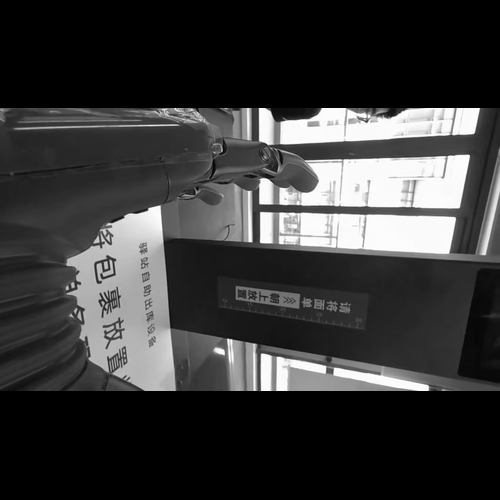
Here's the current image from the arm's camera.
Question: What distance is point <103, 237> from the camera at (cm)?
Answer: 23.5 cm

